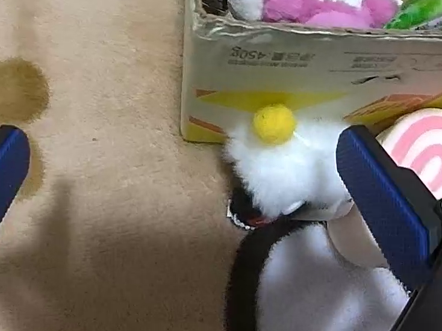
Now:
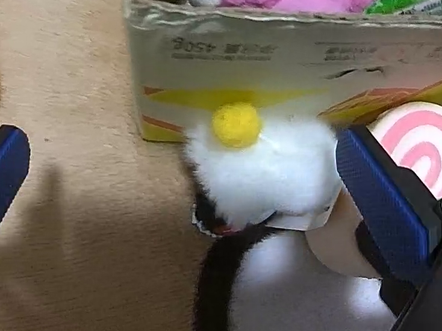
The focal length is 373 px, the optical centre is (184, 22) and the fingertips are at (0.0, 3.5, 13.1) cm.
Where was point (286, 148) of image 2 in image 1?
[315, 145]
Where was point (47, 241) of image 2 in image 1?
[91, 232]
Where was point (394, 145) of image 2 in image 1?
[407, 147]
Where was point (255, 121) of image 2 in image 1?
[291, 120]
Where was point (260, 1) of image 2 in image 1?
[294, 17]
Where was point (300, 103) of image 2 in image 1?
[327, 107]
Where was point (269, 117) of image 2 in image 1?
[302, 117]
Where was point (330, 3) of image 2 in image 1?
[355, 20]
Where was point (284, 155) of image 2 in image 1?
[314, 152]
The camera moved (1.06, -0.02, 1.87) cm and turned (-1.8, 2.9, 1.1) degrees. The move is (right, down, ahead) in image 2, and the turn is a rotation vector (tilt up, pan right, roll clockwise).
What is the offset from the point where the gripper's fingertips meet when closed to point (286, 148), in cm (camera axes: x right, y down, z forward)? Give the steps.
In image 1: (315, 145)
Lens distortion: too large to triangulate
Estimated depth ≈ 12.2 cm
Right of the camera ≈ 3.6 cm
Down from the camera ≈ 4.4 cm
Offset = (right, down, depth) - fingertips = (3.6, 4.4, 12.2) - (0.0, 3.5, 13.1) = (3.6, 0.9, -0.9) cm
Would closing now pinch that exact spot? maybe
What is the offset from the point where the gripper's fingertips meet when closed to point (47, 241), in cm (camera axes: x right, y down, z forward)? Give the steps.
In image 1: (91, 232)
Lens distortion: too large to triangulate
Estimated depth ≈ 13.7 cm
Right of the camera ≈ -6.1 cm
Down from the camera ≈ 9.8 cm
Offset = (right, down, depth) - fingertips = (-6.1, 9.8, 13.7) - (0.0, 3.5, 13.1) = (-6.1, 6.3, 0.6) cm
Would closing now pinch that exact spot? no
